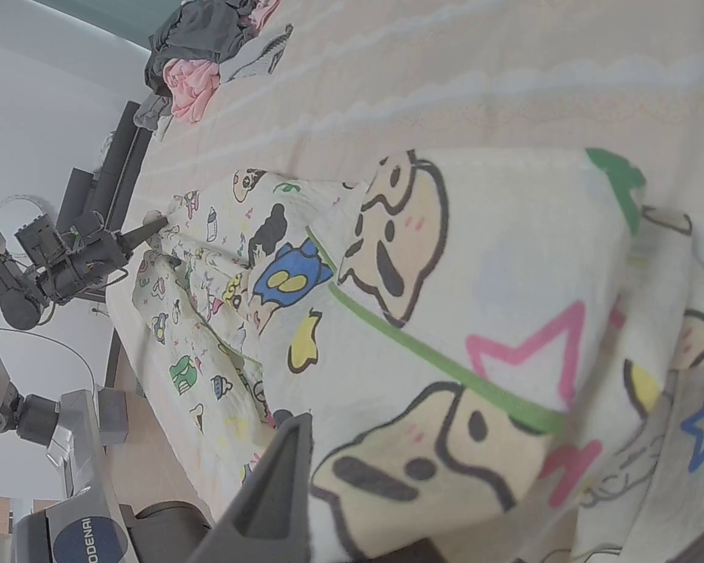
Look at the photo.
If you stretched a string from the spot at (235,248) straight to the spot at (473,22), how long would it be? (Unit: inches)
9.8 in.

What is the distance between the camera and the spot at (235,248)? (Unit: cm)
26.5 cm.

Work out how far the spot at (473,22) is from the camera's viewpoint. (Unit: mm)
152 mm.

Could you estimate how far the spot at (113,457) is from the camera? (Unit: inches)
77.8 in.

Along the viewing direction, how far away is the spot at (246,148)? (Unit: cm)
32.2 cm.

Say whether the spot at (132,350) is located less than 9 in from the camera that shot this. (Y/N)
N.

